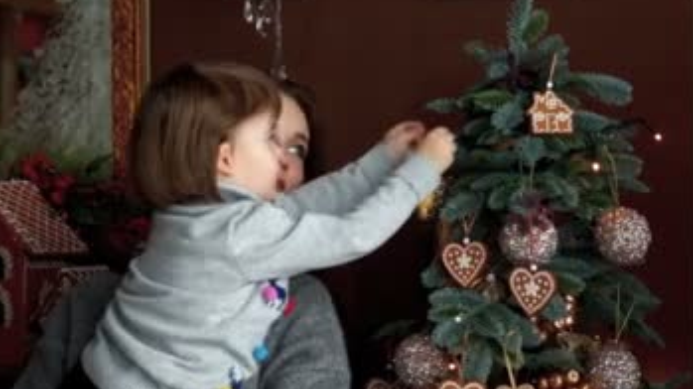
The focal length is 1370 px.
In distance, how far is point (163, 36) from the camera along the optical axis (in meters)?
3.23

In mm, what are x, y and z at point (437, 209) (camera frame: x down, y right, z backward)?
(25, 154, -2304)

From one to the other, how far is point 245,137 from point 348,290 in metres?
0.91

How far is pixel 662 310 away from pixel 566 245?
58 cm

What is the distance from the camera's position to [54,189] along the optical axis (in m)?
3.03

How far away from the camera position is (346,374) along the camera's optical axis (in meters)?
2.17

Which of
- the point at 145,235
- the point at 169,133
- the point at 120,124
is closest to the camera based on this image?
the point at 169,133

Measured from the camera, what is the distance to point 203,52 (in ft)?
10.5

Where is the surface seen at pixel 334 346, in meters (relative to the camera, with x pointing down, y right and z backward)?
(0.24, -0.02, -2.18)

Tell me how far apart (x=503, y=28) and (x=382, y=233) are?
0.89 meters

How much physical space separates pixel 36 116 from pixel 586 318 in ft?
4.94

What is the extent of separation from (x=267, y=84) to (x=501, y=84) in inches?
15.7

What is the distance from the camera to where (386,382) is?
2507 millimetres

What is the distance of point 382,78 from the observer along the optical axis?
301cm

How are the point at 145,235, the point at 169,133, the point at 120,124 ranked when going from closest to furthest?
the point at 169,133 → the point at 145,235 → the point at 120,124

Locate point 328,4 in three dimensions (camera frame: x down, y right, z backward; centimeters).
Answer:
(-42, -4, -306)

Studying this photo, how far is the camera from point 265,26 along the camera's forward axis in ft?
10.2

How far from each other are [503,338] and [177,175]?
1.87 feet

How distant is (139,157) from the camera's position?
215 cm

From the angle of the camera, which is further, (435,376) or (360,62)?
(360,62)

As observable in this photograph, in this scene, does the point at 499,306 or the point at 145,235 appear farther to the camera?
the point at 145,235

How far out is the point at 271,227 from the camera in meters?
2.09

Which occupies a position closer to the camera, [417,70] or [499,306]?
[499,306]
